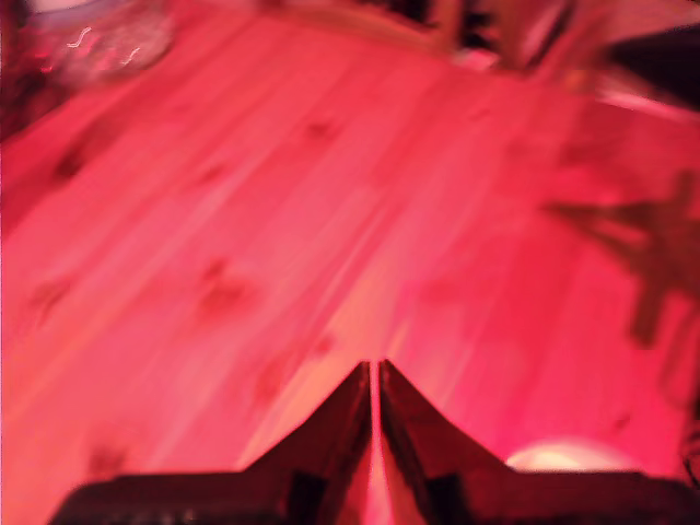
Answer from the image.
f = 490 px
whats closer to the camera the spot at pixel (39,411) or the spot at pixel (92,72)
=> Closer: the spot at pixel (39,411)
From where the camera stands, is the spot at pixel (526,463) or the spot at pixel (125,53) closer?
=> The spot at pixel (526,463).
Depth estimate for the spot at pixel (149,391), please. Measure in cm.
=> Close to 32.5 cm.
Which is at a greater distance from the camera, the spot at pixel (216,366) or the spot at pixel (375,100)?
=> The spot at pixel (375,100) is more distant.
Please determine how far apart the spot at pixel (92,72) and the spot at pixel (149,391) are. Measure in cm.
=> Looks like 37.8 cm.
